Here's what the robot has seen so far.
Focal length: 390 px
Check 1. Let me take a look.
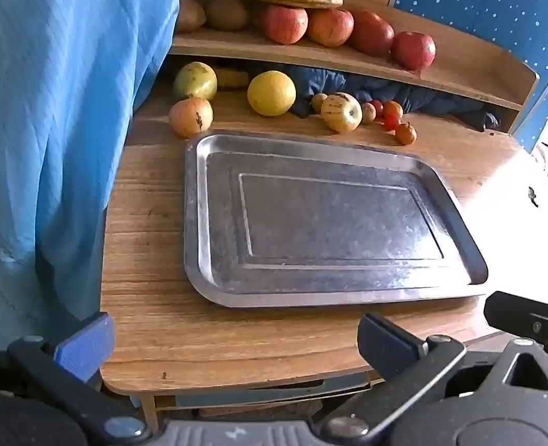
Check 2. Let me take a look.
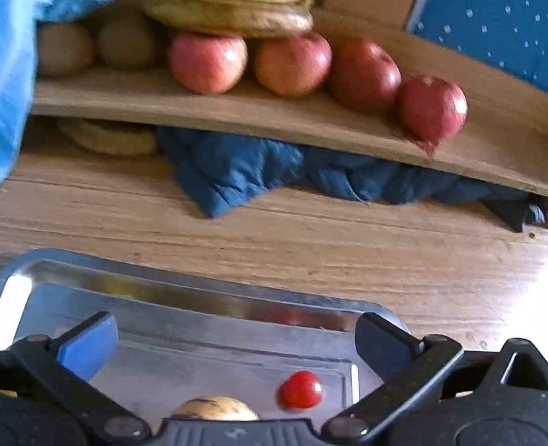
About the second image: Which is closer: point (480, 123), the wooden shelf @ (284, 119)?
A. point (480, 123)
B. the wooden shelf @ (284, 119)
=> B
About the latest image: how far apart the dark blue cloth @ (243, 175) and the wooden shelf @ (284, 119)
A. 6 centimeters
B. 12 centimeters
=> A
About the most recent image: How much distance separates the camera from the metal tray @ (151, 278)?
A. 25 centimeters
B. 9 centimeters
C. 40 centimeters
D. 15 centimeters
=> A
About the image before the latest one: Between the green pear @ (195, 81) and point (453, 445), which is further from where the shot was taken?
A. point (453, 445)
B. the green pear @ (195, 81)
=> B
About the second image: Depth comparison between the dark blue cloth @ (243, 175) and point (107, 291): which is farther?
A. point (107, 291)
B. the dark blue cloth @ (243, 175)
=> B
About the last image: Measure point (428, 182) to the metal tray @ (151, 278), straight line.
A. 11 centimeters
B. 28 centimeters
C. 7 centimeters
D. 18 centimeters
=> B
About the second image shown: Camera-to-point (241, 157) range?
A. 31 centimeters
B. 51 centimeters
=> A
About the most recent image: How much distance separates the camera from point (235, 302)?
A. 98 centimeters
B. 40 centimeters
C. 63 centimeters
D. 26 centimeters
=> D
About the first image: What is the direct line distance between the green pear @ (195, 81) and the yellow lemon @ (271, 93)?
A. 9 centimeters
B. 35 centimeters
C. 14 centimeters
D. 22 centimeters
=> A
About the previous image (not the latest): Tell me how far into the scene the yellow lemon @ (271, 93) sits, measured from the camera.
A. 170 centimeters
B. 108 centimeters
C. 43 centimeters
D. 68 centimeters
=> C
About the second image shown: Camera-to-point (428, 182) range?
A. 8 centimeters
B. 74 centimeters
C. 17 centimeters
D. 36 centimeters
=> D
